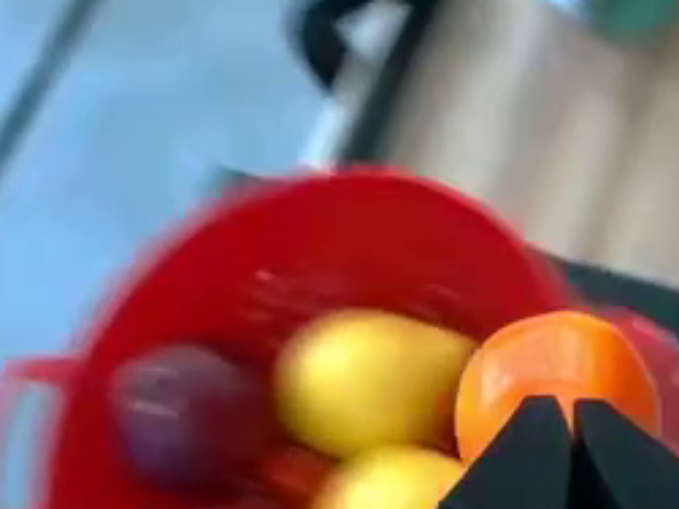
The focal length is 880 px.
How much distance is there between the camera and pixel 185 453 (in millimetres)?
241

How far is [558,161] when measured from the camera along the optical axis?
45.5cm

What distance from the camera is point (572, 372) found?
11.8 centimetres

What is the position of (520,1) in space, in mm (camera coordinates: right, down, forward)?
(106, -147, 508)

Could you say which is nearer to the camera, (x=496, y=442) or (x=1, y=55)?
(x=496, y=442)

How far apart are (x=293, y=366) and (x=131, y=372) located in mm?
44

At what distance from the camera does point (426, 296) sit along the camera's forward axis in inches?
10.21

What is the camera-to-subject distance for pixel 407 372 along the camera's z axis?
0.816 ft

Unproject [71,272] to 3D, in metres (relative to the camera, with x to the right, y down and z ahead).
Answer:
(-0.480, 0.036, 1.708)

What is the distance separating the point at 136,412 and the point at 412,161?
0.915ft

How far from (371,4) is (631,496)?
1.604 feet

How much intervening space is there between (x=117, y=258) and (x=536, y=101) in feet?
4.289

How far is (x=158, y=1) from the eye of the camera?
1925 mm

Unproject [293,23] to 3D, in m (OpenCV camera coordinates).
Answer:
(-0.024, -0.136, 0.536)

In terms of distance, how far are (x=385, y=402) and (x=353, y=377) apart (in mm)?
11

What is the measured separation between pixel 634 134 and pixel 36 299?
4.773 feet

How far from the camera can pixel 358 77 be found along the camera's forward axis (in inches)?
20.39

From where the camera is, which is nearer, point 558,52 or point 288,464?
point 288,464

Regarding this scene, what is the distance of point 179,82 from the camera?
5.930 ft

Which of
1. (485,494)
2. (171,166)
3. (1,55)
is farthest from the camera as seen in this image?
(1,55)

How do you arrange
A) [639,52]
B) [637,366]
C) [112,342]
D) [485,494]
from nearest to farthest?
[485,494]
[637,366]
[112,342]
[639,52]

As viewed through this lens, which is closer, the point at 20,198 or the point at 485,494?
the point at 485,494

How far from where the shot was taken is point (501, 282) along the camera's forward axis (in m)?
0.231
